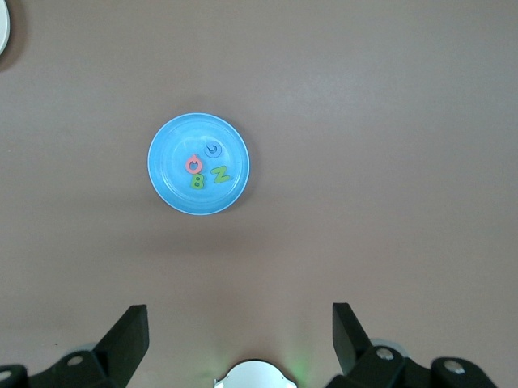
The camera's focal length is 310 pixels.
From the lens, the blue plate at pixel <198, 159> is about 62.0 cm away.
The blue plate at pixel <198, 159> is approximately 19.7 cm in width.
